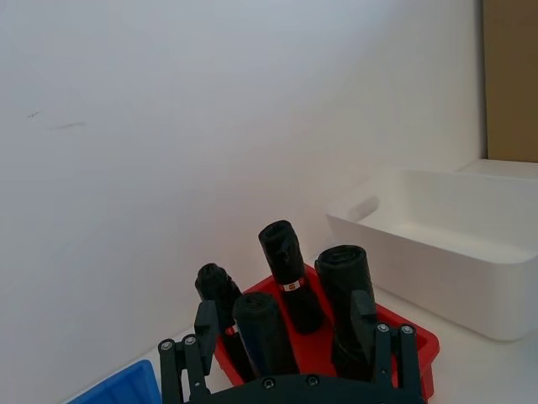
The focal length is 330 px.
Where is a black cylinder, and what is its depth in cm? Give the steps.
Position in the image: (279, 240)
Edge pixels: (277, 283), (305, 272)
Size in the image = √((305 - 277)² + (283 - 272)²) = 30 px
Physical size ≈ 3.7 cm
Depth = focal length · physical size / size in the image = 330 · 3.7 / 30 = 40.7 cm
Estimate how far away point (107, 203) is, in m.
0.45
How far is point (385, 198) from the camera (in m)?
0.61
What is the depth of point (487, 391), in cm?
32.6
